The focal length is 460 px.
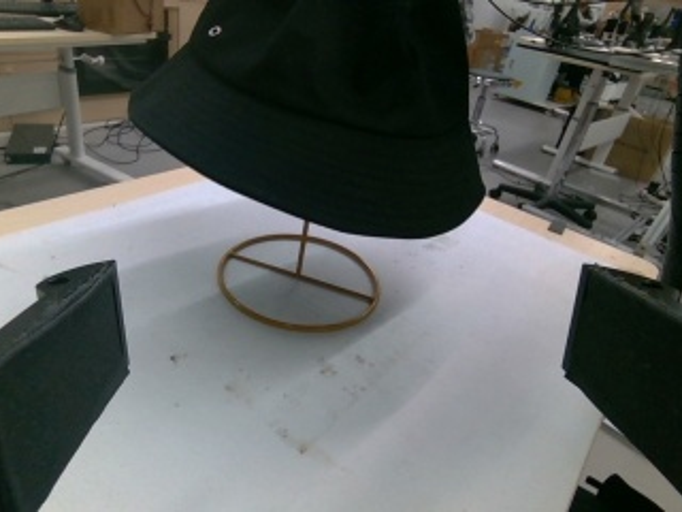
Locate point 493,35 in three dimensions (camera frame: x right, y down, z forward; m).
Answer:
(1.359, -1.985, 4.281)

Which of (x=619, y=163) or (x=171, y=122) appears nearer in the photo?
(x=171, y=122)

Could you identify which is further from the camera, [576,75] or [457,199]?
[576,75]

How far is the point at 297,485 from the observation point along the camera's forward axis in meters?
0.28

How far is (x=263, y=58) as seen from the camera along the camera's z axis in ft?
0.94

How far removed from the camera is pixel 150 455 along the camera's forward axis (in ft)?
0.89

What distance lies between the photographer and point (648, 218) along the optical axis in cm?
254.9

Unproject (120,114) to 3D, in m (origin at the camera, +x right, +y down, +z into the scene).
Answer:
(-1.337, -0.860, 2.686)

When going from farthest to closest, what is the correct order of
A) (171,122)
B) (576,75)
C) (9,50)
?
(576,75) > (9,50) > (171,122)

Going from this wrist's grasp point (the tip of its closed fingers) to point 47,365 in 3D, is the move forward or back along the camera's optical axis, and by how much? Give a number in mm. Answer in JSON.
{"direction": "back", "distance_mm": 55}

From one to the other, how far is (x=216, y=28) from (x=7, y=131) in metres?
2.53

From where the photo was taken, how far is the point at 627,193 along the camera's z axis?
3105mm

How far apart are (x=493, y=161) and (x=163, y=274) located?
303.4cm

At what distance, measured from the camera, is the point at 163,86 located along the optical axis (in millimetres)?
308

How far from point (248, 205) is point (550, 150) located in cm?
348.2

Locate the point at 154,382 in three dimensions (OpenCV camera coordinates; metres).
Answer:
(-0.133, 0.090, 0.318)

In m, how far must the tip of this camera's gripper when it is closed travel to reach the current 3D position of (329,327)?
0.29

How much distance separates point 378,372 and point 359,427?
0.190 feet

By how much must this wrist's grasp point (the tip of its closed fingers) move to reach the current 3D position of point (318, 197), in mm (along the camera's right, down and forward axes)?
(-13, -42, 160)

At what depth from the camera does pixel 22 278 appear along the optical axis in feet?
1.26

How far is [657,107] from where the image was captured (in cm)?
352.5

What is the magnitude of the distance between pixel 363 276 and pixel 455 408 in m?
0.17

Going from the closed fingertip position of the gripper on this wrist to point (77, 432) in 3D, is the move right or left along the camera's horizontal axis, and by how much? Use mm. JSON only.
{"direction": "left", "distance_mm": 39}

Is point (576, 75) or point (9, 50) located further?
point (576, 75)

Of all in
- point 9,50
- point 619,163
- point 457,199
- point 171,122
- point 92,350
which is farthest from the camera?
point 619,163

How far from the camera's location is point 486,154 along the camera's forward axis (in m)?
3.28

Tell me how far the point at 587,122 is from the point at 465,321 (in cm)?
243.9
